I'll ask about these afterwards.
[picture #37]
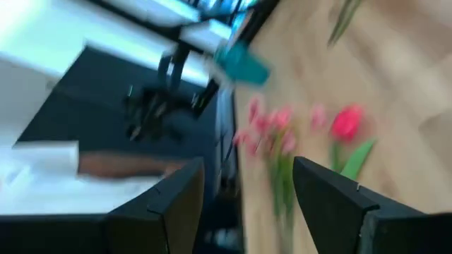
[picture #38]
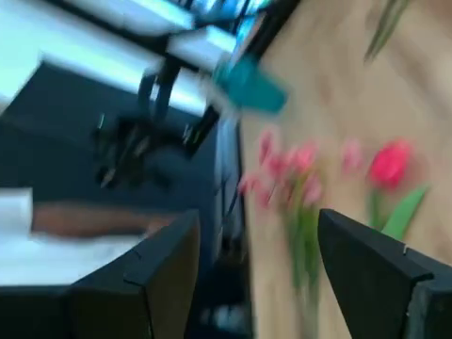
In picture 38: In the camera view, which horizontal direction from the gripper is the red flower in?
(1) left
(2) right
(2) right
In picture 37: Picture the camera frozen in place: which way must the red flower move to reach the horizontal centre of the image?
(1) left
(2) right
(1) left
